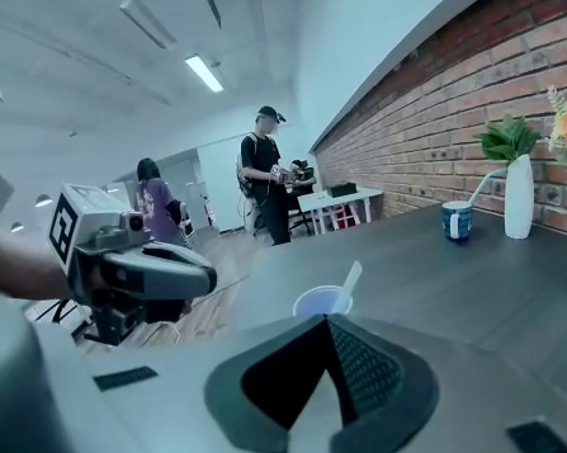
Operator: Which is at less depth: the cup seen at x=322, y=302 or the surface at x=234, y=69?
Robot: The cup seen at x=322, y=302
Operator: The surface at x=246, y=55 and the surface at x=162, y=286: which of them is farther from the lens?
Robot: The surface at x=246, y=55
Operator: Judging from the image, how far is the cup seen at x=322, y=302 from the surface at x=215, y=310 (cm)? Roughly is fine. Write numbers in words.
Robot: One hundred eighty-six centimetres
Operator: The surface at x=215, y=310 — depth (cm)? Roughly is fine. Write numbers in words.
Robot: One hundred eighty-one centimetres
